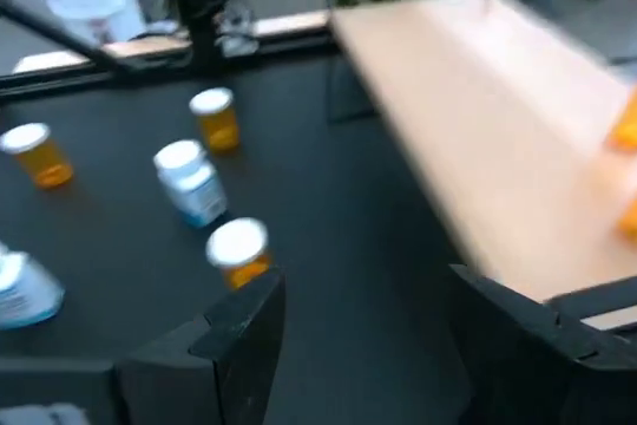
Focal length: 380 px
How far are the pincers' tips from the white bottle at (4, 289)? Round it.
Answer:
About 14 in straight-line.
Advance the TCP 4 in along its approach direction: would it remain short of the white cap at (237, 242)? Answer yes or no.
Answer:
yes
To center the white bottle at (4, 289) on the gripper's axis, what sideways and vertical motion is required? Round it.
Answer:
It's 11 in to the left and 4 in down in the gripper's frame.
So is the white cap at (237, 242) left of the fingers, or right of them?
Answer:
Looks like left.
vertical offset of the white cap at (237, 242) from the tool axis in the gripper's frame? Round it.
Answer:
In the gripper frame, the vertical correction needed to align with the white cap at (237, 242) is 3 in down.
